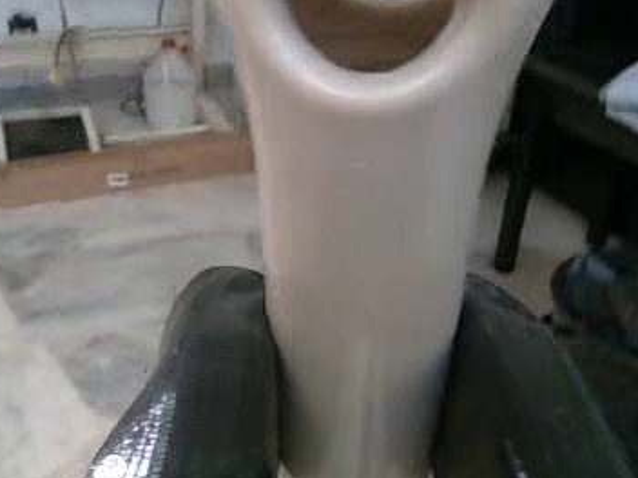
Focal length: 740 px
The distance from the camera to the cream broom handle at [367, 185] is 0.064 meters.
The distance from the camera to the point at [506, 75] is 0.064 meters.
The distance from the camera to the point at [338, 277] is 0.070 meters.
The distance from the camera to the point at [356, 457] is 0.085 meters.
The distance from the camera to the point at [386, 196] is 0.065 meters.
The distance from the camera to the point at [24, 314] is 1.310 meters.
